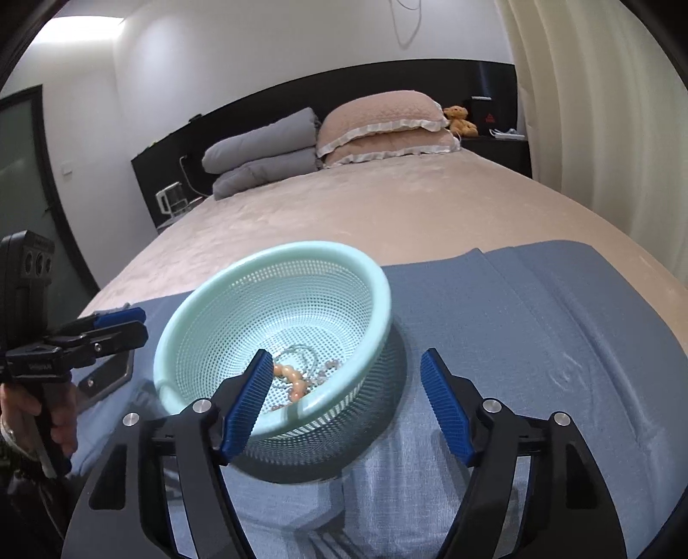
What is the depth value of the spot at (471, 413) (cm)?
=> Maybe 7.1cm.
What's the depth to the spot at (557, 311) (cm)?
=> 20.0cm.
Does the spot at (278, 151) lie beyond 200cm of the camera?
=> no
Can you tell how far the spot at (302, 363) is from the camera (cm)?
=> About 23.8cm from the camera.
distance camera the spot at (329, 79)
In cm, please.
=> Its depth is about 123.7cm.
